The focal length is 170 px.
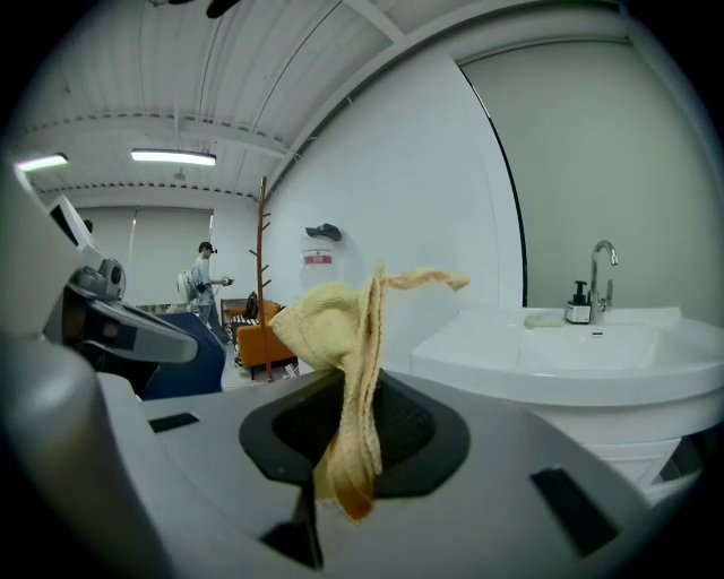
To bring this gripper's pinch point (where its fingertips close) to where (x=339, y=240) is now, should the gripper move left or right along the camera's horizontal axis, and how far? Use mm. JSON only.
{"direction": "left", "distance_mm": 154}

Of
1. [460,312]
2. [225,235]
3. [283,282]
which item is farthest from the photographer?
[225,235]

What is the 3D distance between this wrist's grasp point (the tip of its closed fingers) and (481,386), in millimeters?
245

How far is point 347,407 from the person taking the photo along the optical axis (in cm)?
8.9

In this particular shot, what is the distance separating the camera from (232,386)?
4.144 ft

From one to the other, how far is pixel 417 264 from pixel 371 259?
1.070 feet

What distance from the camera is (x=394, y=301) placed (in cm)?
95.5

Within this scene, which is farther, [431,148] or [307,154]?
[307,154]

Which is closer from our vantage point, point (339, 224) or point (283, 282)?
point (339, 224)

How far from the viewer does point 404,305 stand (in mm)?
910

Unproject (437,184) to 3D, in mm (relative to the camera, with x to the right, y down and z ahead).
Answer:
(382, -509, 744)

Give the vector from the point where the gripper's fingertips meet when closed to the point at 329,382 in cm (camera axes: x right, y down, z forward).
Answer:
(-1.0, -0.1, -2.3)

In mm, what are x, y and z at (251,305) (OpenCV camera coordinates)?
(-1822, 333, 2553)

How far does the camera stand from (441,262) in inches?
29.76

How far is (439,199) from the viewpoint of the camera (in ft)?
2.437

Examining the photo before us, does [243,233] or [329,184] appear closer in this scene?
[329,184]

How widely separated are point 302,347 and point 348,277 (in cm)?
113.4

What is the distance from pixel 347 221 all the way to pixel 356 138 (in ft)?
2.453

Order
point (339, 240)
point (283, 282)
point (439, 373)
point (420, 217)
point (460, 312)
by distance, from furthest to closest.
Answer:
point (283, 282)
point (339, 240)
point (420, 217)
point (460, 312)
point (439, 373)

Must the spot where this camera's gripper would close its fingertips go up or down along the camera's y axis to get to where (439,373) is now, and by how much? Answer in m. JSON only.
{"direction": "down", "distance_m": 0.099}

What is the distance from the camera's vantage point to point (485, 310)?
61.6cm

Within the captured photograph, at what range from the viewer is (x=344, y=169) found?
127.2cm

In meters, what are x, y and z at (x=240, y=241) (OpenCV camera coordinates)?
(-2.662, -0.983, 3.248)

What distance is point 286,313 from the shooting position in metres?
0.112

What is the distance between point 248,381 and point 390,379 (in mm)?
1938

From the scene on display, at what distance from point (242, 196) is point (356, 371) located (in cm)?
465.1

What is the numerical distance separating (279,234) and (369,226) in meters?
1.885
